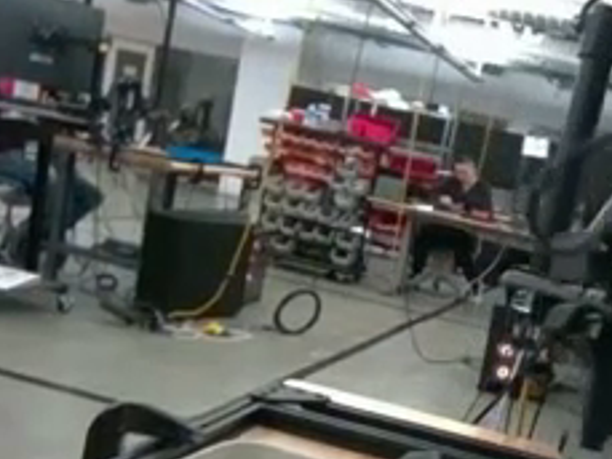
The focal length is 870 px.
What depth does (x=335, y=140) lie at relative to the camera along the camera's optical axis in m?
4.977

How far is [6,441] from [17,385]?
0.472 metres

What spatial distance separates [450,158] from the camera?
4.824 meters

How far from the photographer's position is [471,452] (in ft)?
2.603

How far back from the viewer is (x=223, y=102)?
214.21 inches

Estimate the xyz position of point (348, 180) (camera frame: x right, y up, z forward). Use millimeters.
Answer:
(256, 266, 4905)

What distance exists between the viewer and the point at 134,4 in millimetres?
5524

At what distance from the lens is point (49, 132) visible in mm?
4327

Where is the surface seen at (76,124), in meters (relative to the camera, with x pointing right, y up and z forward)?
(-1.011, 0.464, 4.383)

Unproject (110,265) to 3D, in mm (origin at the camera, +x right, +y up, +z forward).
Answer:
(-950, -200, 4714)

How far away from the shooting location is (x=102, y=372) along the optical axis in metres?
3.425

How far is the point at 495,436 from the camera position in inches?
32.81

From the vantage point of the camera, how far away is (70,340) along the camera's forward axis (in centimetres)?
376.8
